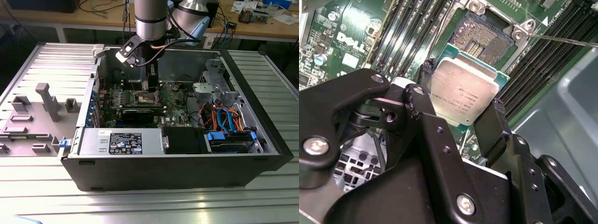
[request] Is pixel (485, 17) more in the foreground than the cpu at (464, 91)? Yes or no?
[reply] no
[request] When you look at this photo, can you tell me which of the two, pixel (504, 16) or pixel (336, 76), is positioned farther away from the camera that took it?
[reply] pixel (336, 76)
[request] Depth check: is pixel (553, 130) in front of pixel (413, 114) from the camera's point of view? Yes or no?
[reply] no
